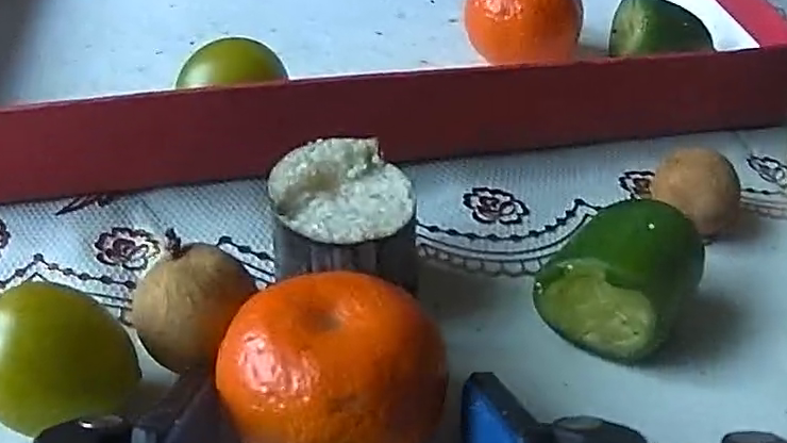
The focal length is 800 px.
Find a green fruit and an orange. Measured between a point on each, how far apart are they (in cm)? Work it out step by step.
Green fruit: at (617, 291), depth ≈ 16.8 cm
Orange: at (333, 367), depth ≈ 14.1 cm
Gap in the image plane ≈ 6.3 cm
Depth gap = 16.8 − 14.1 = 2.7 cm
Total distance = √(gap in the image plane² + depth gap²) = √(6.3² + 2.7²) = 6.9 cm
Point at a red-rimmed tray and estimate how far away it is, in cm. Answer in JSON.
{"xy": [32, 75], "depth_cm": 28.3}
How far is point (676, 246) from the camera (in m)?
0.173
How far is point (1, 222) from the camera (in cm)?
21.7
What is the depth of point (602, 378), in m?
0.177
